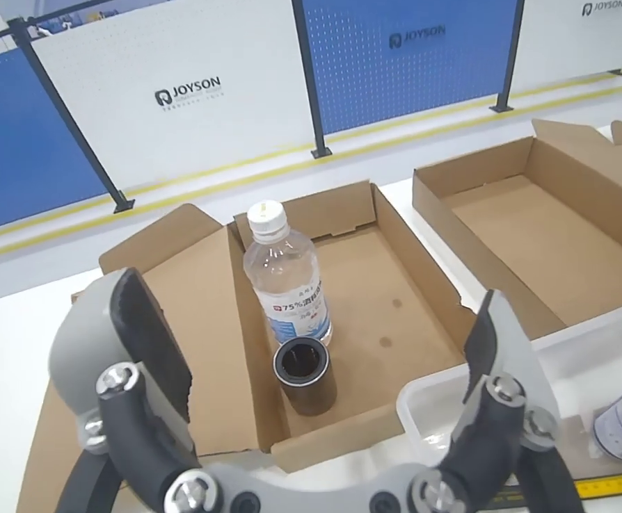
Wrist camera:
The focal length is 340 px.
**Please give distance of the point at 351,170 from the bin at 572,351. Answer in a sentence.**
It comes to 2.04m.

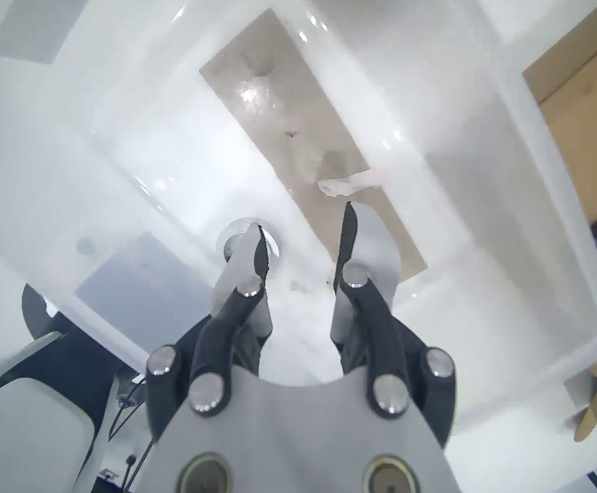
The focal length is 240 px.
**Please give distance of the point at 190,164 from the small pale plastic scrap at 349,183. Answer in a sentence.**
It comes to 0.12m.

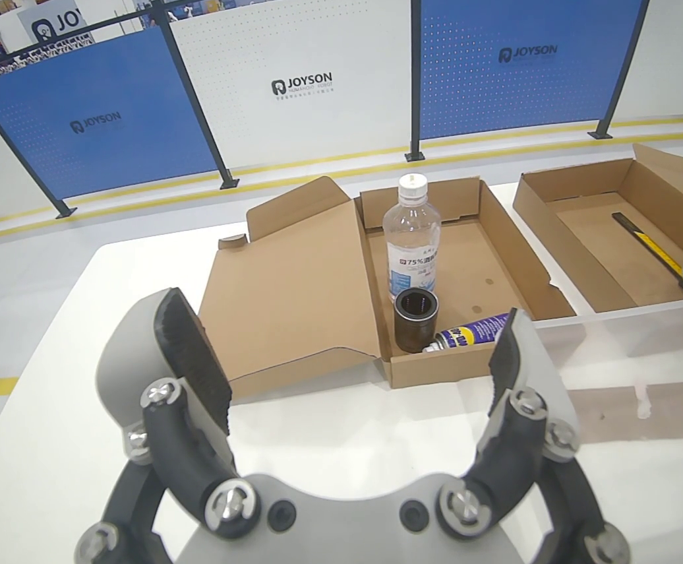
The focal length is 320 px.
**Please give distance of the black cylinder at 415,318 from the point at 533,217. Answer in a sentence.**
It comes to 0.31m.

